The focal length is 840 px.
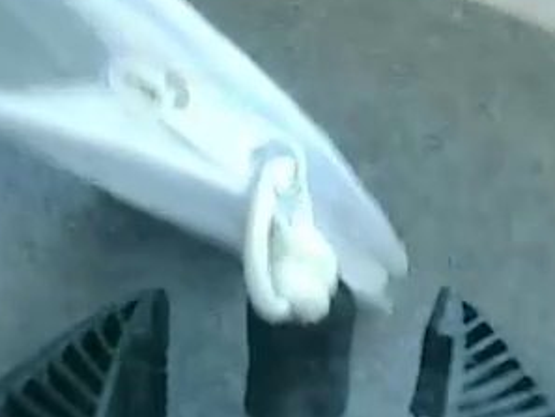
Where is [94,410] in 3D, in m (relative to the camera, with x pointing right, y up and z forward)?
(-0.023, -0.025, 0.104)

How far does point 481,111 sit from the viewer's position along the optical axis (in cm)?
42.8

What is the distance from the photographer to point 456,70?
46.0cm

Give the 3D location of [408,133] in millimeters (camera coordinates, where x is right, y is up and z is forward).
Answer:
(63, 36, 406)

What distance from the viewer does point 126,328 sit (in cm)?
11.8

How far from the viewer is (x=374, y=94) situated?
43.1 cm

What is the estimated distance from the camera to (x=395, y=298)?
1.045 feet

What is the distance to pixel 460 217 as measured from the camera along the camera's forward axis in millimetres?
360

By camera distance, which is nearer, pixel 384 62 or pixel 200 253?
pixel 200 253

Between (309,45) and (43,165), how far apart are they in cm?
17.6

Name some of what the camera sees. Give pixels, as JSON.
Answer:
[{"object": "pouch", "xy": [43, 60]}]

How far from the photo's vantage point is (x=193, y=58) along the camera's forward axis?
0.524 feet

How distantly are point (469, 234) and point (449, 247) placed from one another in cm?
1.4

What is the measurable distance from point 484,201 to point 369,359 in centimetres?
11.0

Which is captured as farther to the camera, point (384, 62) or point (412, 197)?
point (384, 62)

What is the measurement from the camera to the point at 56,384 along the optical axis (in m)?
0.106

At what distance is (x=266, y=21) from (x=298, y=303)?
0.368m

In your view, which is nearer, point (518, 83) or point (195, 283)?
point (195, 283)
